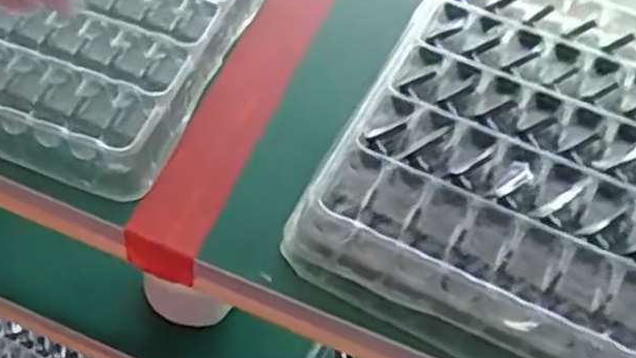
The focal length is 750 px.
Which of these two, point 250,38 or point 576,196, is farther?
point 250,38

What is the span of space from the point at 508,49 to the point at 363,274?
7.06 inches

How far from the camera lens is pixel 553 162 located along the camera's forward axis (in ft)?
1.406

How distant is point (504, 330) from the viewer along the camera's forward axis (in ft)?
1.225

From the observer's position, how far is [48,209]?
0.418m

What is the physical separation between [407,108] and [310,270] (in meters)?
0.108

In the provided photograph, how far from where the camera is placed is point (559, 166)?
434mm

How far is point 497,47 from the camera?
1.575 feet

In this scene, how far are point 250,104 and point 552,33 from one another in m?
0.190

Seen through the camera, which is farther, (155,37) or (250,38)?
(250,38)

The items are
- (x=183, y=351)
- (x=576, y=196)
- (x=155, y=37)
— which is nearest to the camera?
(x=576, y=196)

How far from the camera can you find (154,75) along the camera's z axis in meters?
0.461

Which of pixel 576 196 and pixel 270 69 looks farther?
pixel 270 69

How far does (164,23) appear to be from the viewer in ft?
1.659

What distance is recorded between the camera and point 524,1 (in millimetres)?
515

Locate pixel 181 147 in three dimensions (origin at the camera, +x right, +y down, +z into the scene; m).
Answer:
(-0.085, -0.019, 0.451)

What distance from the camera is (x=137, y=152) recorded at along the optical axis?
1.393ft

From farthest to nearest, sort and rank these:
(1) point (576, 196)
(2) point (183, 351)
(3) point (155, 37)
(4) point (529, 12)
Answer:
(2) point (183, 351), (4) point (529, 12), (3) point (155, 37), (1) point (576, 196)

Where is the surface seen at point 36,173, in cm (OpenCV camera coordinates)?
(-16.7, -0.4, 42.4)

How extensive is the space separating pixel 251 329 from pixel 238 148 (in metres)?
0.174

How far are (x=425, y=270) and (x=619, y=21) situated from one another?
22.8 centimetres

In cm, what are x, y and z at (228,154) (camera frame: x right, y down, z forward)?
(-5.7, -1.5, 46.3)

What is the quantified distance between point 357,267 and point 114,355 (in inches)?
10.15
